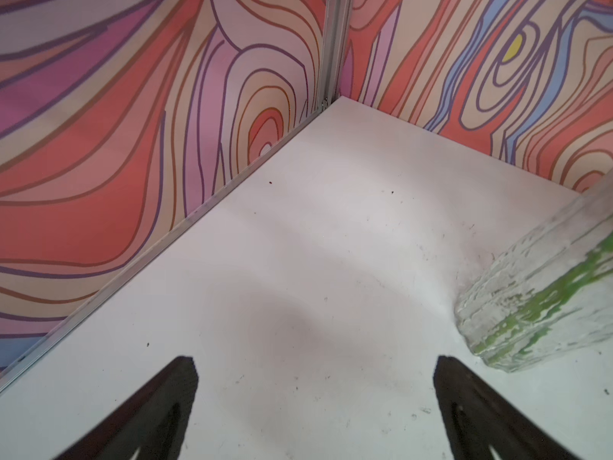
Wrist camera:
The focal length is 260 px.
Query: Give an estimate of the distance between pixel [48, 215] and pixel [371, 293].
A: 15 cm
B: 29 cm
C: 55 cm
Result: B
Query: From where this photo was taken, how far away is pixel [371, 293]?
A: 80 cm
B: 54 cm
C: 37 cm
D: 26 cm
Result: D
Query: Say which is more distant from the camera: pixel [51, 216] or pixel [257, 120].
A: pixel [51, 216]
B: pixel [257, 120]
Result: B
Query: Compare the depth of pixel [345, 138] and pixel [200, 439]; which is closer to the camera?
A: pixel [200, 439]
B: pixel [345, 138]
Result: A
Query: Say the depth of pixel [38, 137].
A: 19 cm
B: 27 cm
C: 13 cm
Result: A
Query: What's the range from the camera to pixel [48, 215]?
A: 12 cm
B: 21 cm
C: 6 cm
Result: B
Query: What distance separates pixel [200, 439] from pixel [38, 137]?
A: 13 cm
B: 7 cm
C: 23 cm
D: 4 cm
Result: C
